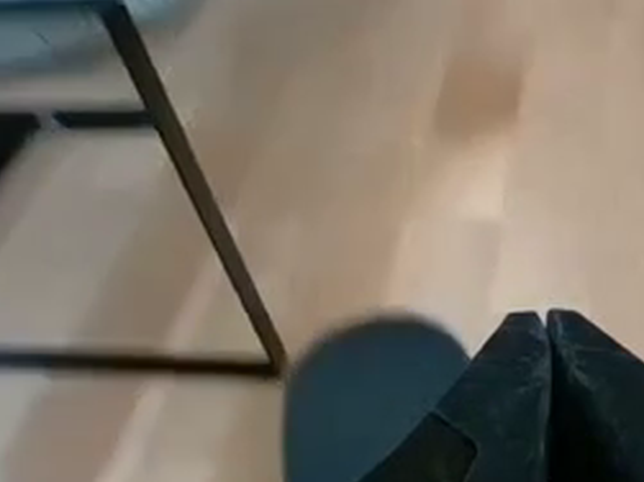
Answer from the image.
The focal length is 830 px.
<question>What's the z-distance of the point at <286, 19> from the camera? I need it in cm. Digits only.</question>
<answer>56.2</answer>
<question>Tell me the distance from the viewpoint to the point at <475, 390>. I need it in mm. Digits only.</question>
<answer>78</answer>
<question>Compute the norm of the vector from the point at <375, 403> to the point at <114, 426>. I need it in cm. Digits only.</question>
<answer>12.1</answer>
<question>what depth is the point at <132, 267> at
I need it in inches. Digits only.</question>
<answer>16.9</answer>
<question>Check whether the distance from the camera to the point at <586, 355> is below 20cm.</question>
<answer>Yes.</answer>
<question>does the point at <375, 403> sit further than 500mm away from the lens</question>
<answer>No.</answer>
